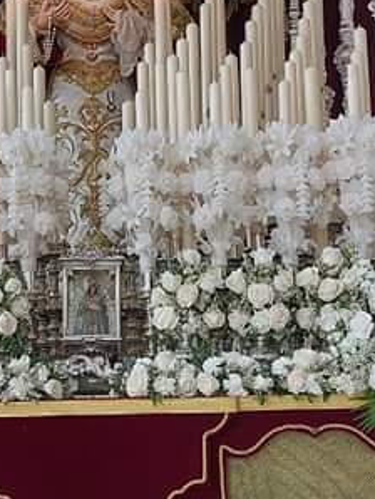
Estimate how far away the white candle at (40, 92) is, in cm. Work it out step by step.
Edges: (39, 64), (41, 128)
True size ≈ 20.8 cm
Size in the image = √((41 − 39)² + (128 − 64)²) = 64 px
Focal length ≈ 1200 px
Depth = focal length × true size ÷ size in the image = 1200 × 20.8 ÷ 64 = 390.0 cm
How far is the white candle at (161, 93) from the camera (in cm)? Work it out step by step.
Edges: (162, 65), (162, 132)
True size ≈ 22.0 cm
Size in the image = 132 − 65 = 67 px
Depth = focal length × true size ÷ size in the image = 1200 × 22.0 ÷ 67 = 394.0 cm
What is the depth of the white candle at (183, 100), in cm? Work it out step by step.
Edges: (184, 73), (185, 134)
True size ≈ 20.0 cm
Size in the image = √((185 − 184)² + (134 − 73)²) = 61 px
Depth = focal length × true size ÷ size in the image = 1200 × 20.0 ÷ 61 = 393.4 cm
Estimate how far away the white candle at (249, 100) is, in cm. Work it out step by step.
Edges: (248, 67), (252, 133)
True size ≈ 21.4 cm
Size in the image = √((252 − 248)² + (133 − 67)²) = 66 px
Depth = focal length × true size ÷ size in the image = 1200 × 21.4 ÷ 66 = 389.1 cm
